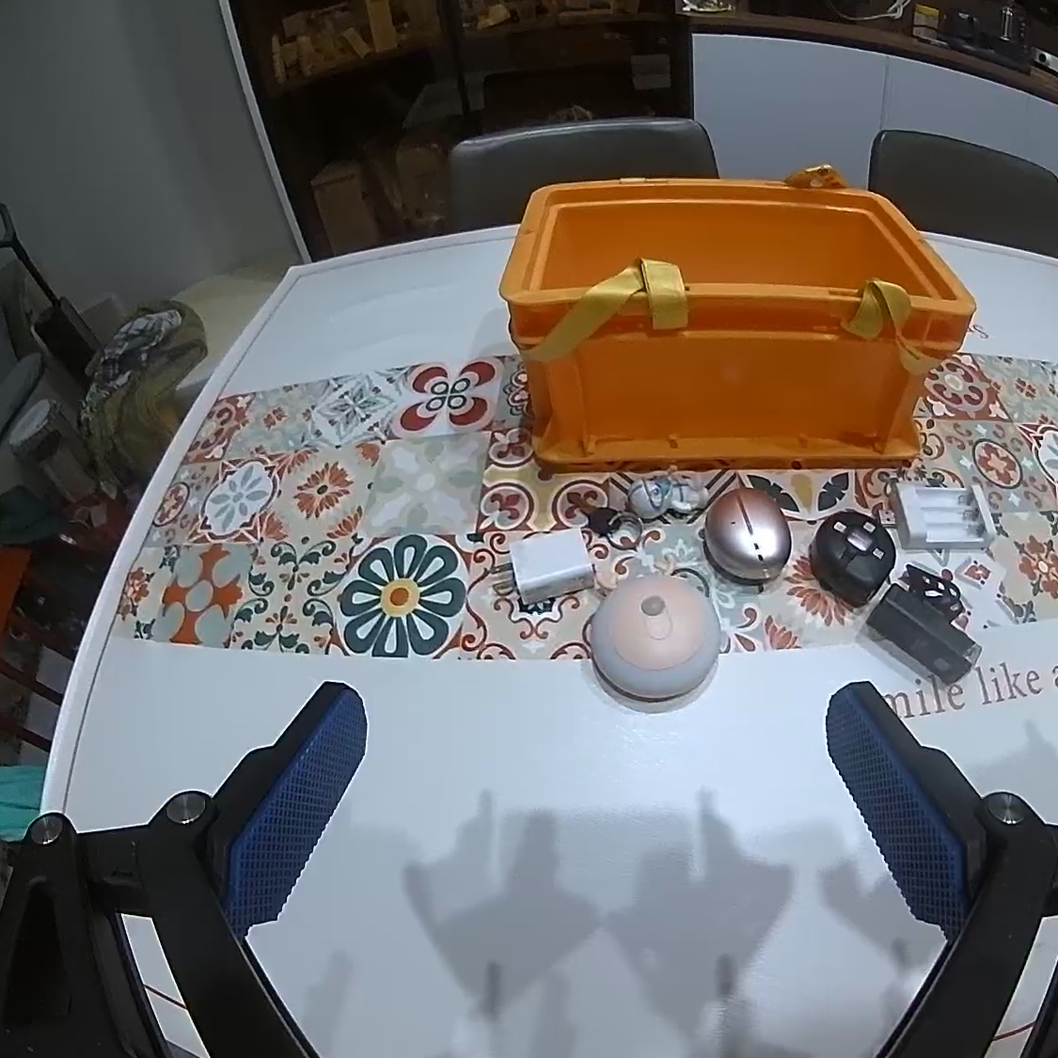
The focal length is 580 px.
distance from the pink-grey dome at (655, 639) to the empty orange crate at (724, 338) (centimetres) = 17.4
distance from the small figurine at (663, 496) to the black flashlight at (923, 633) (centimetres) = 18.5
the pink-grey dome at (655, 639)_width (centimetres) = 7.3
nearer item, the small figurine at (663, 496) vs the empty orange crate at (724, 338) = empty orange crate
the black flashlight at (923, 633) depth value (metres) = 0.292
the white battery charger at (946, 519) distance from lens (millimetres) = 359
